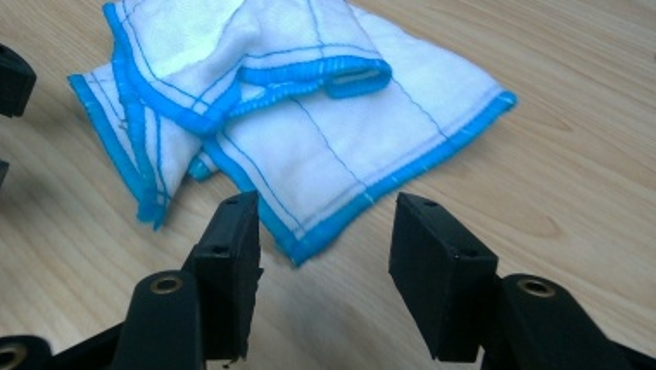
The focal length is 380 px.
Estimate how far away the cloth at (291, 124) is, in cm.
17.4
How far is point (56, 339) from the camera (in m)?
0.119
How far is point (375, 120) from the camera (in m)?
0.168
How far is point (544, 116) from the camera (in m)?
0.188
